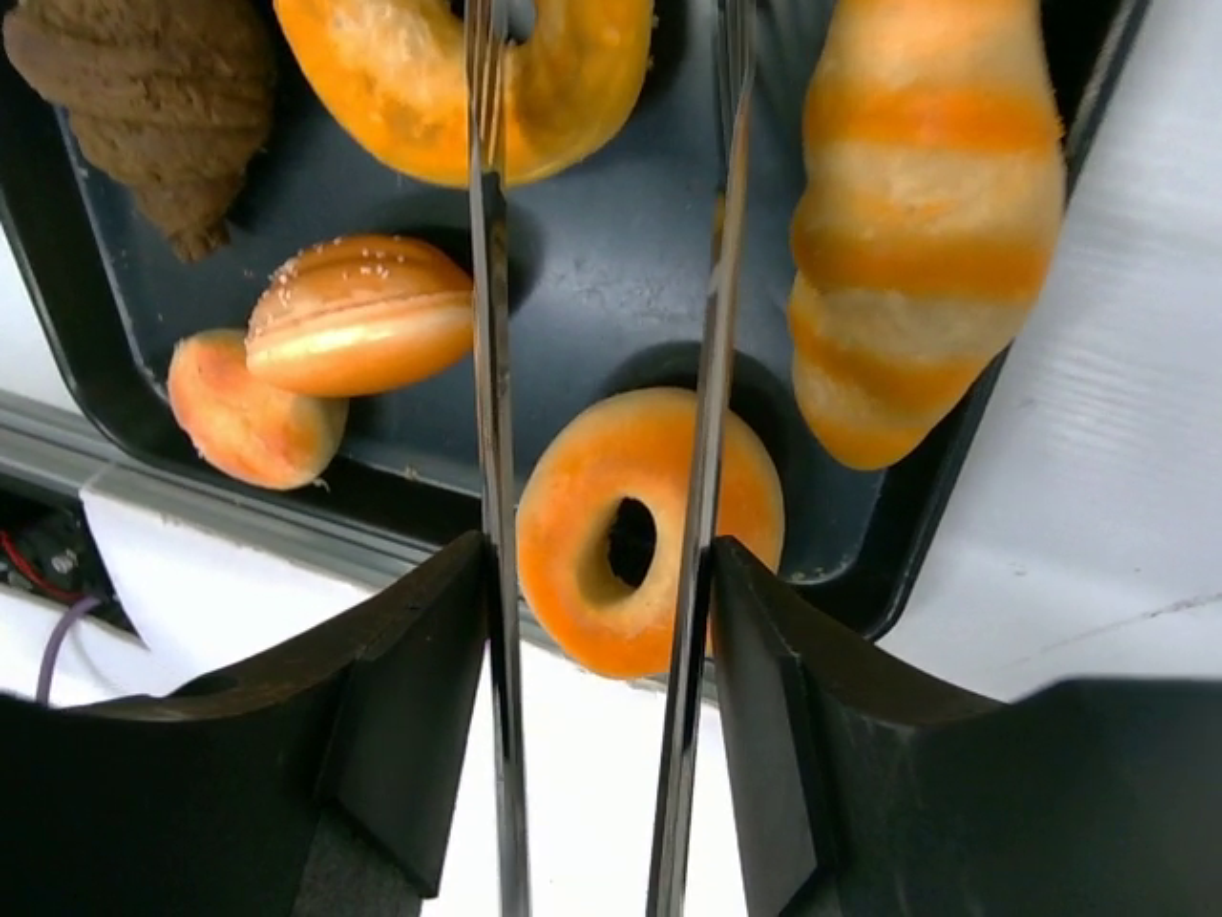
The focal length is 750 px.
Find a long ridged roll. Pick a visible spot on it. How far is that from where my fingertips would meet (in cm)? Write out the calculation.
Where the fingertips would meet: pixel (598, 549), depth ≈ 14.9 cm
Long ridged roll: pixel (927, 220), depth ≈ 15.2 cm
Forward = object depth - fingertip depth = 15.2 - 14.9 = 0.3 cm
Right of the fingertips ≈ 6.7 cm
Down from the fingertips ≈ -6.6 cm
Distance = sqrt(forward^2 + right^2 + down^2) = sqrt(0.3^2 + 6.7^2 + (-6.6)^2) = 9.4 cm
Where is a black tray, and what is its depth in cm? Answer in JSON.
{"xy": [608, 247], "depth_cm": 22.7}
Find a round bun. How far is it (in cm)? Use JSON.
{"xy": [625, 449], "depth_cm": 22.1}
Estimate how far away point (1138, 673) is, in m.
0.247
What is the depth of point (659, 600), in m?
0.229
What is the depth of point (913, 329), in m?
0.165
